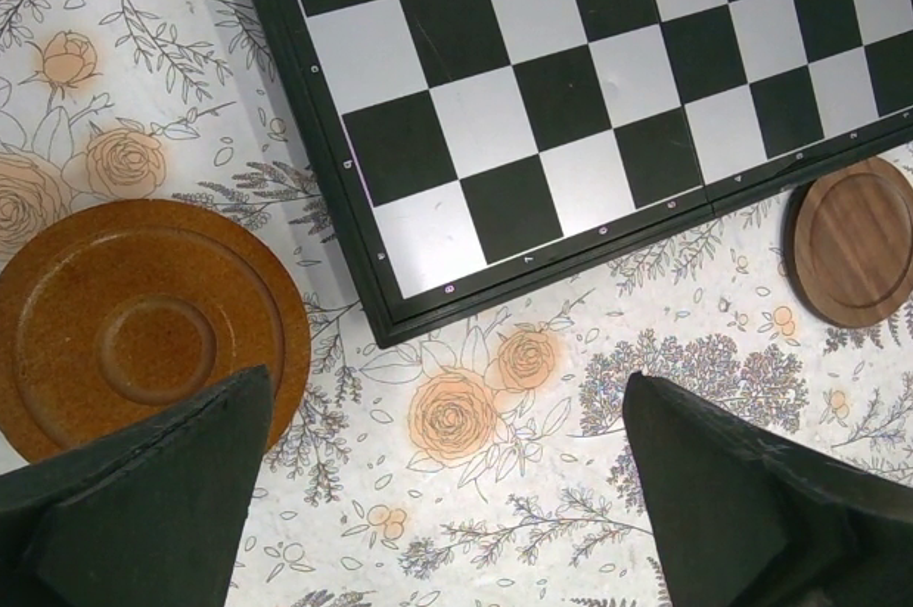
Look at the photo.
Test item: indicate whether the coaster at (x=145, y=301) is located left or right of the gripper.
The side of the gripper that the coaster at (x=145, y=301) is on is the left.
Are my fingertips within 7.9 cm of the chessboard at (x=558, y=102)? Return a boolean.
false
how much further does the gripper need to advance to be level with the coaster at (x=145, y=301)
In the gripper's forward direction, the gap from the tips to the coaster at (x=145, y=301) measures 6.7 cm.
